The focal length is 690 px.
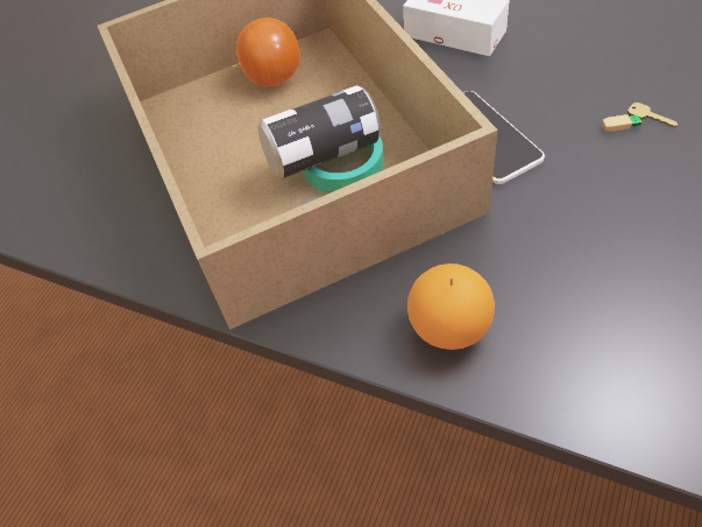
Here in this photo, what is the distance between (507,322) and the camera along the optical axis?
66.7 centimetres

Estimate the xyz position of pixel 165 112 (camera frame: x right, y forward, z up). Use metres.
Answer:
(-0.241, 0.891, 0.197)

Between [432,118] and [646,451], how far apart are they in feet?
1.274

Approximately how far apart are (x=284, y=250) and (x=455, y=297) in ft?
0.528

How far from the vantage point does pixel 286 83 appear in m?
0.900

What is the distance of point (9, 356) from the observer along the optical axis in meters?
1.769

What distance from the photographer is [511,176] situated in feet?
2.511

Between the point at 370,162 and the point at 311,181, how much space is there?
7.1cm

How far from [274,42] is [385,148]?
0.623ft

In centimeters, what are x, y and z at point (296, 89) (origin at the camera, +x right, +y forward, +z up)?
(-7.1, 89.1, 22.5)

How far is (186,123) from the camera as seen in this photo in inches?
34.43

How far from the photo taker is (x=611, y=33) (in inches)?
35.31

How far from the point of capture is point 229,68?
3.053 feet

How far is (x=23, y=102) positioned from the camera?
3.080 ft

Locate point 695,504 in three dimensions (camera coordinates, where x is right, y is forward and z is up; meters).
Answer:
(0.276, 0.572, -0.193)

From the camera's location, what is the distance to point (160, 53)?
87.1 cm
